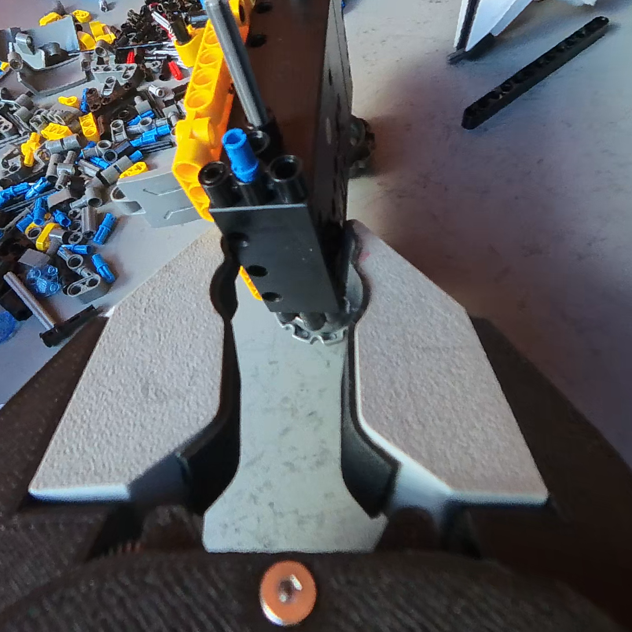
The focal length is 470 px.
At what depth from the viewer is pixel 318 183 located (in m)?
0.11

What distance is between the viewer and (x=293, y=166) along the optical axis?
3.83 inches

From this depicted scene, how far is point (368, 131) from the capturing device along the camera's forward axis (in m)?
0.21

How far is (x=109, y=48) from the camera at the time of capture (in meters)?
0.27

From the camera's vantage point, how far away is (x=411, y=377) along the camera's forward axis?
8.3cm

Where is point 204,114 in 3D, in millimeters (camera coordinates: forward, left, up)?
(106, 27, 49)

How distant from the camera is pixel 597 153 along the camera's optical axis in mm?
211

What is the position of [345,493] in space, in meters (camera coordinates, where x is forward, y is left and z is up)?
(0.161, -0.009, -0.056)

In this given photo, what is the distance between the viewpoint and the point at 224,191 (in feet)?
0.32

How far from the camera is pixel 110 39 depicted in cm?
28.8

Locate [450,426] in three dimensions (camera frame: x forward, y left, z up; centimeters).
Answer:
(7.6, -2.0, -1.6)

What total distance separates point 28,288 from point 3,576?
0.19m

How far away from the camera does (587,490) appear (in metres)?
0.07
